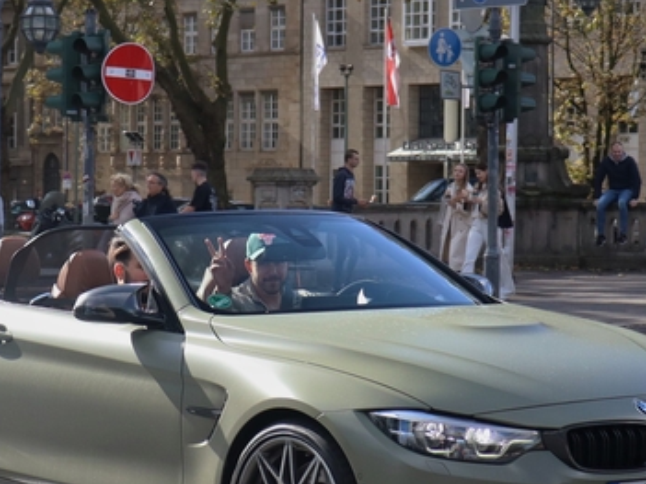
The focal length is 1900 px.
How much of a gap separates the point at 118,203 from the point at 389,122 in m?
53.3

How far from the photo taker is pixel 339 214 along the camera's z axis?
25.6ft

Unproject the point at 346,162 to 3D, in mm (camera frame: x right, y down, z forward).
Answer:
(344, -1140, 27439)

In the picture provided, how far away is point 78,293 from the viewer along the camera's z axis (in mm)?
7664

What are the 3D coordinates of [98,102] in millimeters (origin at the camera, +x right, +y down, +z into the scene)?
(-2349, -1464, 19868)

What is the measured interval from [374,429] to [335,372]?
28 cm

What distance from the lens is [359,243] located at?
24.6 ft

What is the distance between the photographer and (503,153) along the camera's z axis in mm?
27944

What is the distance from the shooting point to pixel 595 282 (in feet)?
99.0

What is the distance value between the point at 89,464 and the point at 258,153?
72458mm

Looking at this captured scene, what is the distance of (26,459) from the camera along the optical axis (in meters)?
7.23

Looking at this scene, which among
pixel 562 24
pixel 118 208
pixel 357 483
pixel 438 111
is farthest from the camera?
pixel 438 111

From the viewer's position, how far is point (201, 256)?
7132 mm

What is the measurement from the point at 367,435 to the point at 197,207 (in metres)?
16.9

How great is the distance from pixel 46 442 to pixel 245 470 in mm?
1190

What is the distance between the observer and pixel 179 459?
6.52 metres

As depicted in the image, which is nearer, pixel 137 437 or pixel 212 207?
pixel 137 437

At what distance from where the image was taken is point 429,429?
5798 mm

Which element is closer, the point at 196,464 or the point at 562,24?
the point at 196,464

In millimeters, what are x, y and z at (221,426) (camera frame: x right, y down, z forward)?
(-340, 618, 6361)

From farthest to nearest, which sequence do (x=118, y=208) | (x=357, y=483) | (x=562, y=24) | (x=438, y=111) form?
(x=438, y=111), (x=562, y=24), (x=118, y=208), (x=357, y=483)

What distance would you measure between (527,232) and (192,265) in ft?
91.4

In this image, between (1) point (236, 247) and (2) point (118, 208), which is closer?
(1) point (236, 247)
